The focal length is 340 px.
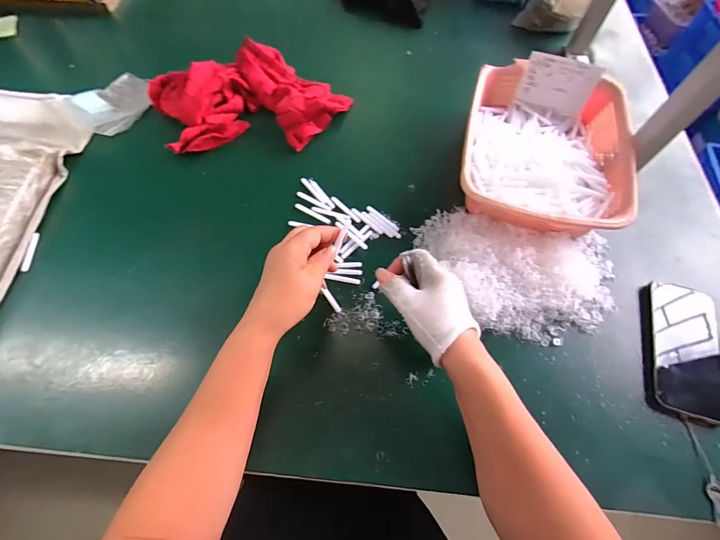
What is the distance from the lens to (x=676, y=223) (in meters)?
0.512

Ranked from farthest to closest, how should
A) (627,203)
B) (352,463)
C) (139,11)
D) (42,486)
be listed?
1. (42,486)
2. (139,11)
3. (627,203)
4. (352,463)

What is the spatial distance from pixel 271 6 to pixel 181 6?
0.218 meters

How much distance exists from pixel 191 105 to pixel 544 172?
54.1cm

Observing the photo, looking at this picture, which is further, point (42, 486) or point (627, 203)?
point (42, 486)

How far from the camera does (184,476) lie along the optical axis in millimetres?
291

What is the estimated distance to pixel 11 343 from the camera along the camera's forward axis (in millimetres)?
422

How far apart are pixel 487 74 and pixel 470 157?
168 mm

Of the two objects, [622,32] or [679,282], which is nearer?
[679,282]

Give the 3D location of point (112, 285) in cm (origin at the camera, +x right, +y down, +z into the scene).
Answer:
(-32.5, 2.1, 45.0)

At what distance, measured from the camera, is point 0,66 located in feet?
2.484

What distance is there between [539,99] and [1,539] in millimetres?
1678

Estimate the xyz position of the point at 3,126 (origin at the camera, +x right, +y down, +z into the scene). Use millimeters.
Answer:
(-590, -237, 567)

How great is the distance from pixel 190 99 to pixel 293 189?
8.88 inches

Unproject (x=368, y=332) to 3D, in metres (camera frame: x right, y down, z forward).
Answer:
(0.011, 0.077, 0.424)

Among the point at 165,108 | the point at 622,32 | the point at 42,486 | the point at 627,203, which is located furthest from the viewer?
the point at 42,486

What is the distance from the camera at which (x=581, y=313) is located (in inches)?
16.84

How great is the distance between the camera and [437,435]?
0.370 metres

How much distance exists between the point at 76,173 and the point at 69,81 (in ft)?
1.927

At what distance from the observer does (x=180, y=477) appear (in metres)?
0.290

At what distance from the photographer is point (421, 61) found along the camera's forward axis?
686 millimetres

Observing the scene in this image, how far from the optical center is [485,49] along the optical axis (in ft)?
2.253

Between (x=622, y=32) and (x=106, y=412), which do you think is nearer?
(x=106, y=412)
